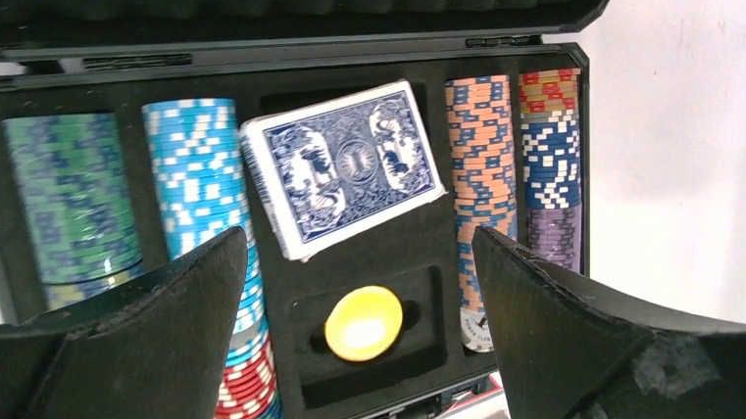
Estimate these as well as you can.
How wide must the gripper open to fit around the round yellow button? 49 millimetres
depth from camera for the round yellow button 255 millimetres
